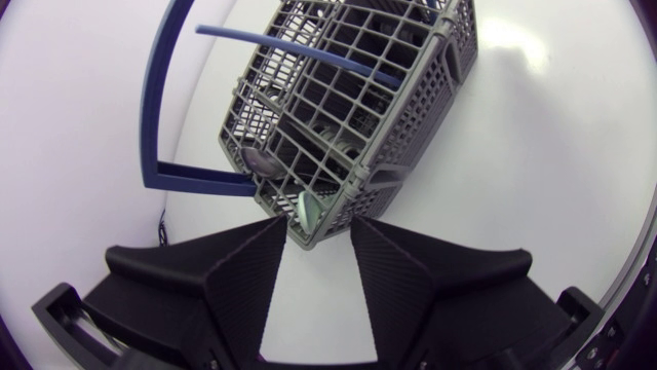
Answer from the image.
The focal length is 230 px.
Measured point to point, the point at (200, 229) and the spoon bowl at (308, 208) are 0.468 metres apart.
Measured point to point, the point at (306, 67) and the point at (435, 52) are 0.084 metres apart.
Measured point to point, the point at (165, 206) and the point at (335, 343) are 0.726 metres apart.
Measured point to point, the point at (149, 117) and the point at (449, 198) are 0.240 metres apart.
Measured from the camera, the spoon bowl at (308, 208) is 0.142 metres away.
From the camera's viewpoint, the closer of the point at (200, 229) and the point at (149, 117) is the point at (149, 117).
